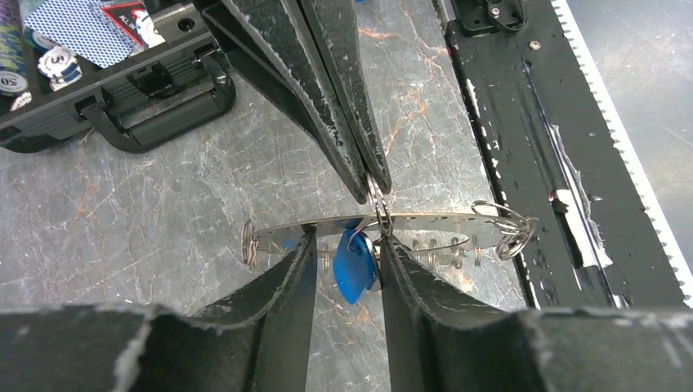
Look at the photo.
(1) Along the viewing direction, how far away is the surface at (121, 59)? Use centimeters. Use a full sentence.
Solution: From the lens, the surface at (121, 59) is about 35.1 centimeters away.
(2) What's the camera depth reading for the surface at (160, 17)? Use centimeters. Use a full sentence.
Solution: The image puts the surface at (160, 17) at a depth of 12.1 centimeters.
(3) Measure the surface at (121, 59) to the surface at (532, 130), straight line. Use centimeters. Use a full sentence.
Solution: As the crow flies, the surface at (121, 59) to the surface at (532, 130) is 41.1 centimeters.
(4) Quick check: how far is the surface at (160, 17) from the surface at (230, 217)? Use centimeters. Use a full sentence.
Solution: The actual distance between the surface at (160, 17) and the surface at (230, 217) is close to 23.8 centimeters.
